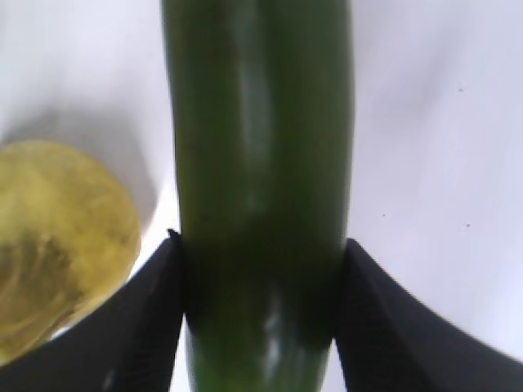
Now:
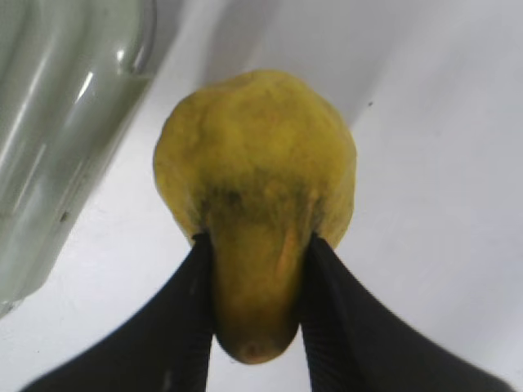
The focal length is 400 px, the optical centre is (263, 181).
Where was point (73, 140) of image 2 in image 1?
out of view
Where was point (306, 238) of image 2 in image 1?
moved
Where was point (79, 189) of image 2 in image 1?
out of view
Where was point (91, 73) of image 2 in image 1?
out of view
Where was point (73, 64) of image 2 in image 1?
out of view
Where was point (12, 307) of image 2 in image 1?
out of view
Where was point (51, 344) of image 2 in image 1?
out of view
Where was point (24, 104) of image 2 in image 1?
out of view
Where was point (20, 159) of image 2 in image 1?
out of view
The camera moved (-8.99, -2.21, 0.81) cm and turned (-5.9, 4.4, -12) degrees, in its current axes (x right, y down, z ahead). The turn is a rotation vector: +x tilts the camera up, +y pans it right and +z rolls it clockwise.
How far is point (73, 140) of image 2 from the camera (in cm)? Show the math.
In image 1: out of view, so can't triangulate
Depth: about 15.6 cm
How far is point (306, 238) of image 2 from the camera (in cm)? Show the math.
In image 1: it moved, so can't triangulate
Depth: about 10.6 cm
